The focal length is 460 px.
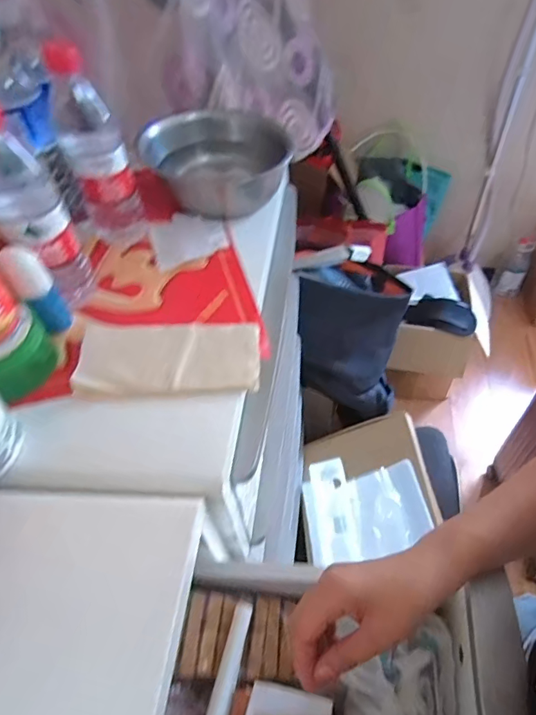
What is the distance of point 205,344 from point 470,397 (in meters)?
1.417

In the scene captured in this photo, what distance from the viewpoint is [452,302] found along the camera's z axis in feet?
4.574

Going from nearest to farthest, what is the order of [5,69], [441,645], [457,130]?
1. [441,645]
2. [5,69]
3. [457,130]

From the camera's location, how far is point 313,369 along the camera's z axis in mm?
1180

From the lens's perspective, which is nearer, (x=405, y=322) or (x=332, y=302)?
(x=332, y=302)

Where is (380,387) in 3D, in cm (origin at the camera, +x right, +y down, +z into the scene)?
(32.5, 9.6, 124.1)

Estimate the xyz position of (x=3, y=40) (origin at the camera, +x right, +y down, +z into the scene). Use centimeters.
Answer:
(-24.7, -30.4, 55.6)

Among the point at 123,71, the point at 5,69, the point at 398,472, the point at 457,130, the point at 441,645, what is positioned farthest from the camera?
the point at 457,130

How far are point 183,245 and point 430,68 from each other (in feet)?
4.448

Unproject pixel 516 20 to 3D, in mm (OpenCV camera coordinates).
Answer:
(731, -952, 1332)

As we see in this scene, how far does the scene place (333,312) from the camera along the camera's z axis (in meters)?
1.121

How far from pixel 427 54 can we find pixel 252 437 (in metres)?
1.541

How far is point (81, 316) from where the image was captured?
58.3cm

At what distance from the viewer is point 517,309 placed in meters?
1.836

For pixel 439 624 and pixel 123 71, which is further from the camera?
pixel 123 71

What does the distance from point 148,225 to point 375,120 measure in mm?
1328

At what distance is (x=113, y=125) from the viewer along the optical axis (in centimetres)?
60.0

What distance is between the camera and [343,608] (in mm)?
299

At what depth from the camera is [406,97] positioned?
64.51 inches

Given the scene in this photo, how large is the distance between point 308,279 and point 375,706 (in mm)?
875

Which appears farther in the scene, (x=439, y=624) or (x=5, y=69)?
(x=5, y=69)

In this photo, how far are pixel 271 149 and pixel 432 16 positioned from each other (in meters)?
1.076

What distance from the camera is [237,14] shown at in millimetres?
797
